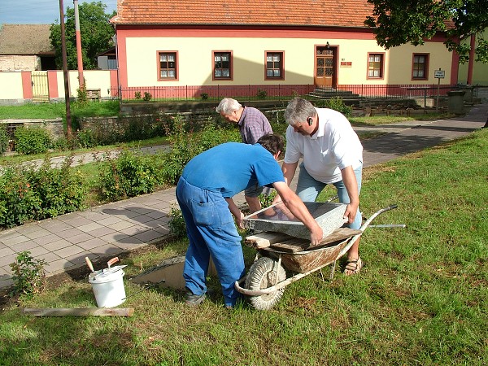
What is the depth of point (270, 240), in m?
3.940
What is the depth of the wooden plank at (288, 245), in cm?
385.5
